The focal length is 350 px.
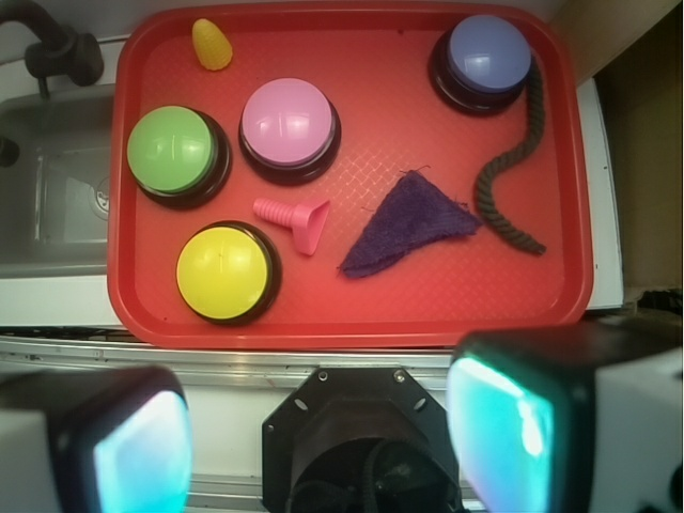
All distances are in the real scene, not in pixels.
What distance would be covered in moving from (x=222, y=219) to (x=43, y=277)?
169 mm

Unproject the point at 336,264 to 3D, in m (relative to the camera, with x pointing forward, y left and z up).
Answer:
(0.298, -0.009, -0.002)

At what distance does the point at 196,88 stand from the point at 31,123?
16.2cm

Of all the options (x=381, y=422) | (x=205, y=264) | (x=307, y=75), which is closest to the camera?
(x=381, y=422)

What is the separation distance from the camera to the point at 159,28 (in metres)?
0.301

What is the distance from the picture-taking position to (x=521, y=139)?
1.021 ft

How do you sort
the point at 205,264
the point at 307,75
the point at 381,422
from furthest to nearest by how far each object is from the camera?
the point at 307,75
the point at 205,264
the point at 381,422

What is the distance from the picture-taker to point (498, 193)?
0.307 meters

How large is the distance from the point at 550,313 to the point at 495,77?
20.7cm

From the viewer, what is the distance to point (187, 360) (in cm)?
28.6

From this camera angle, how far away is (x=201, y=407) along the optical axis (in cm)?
28.4

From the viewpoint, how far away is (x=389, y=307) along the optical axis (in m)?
0.297

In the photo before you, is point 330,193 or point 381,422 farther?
point 330,193

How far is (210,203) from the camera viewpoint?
29.8 cm

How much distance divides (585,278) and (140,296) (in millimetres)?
379

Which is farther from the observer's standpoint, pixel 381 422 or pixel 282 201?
pixel 282 201

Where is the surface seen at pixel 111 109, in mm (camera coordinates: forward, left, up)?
(305, 193, 138)

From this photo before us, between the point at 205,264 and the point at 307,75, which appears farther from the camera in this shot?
the point at 307,75

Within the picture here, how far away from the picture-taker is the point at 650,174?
29.1 cm

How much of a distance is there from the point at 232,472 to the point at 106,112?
13.09 inches

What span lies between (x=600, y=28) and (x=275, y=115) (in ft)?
0.929

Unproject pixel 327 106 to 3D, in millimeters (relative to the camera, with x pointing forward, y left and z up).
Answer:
(276, -2, 123)

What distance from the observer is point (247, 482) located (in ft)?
0.921
